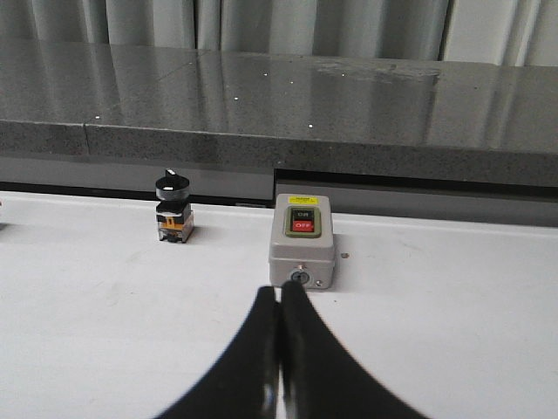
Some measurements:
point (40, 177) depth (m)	0.552
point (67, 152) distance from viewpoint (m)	0.515
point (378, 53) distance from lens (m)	1.055
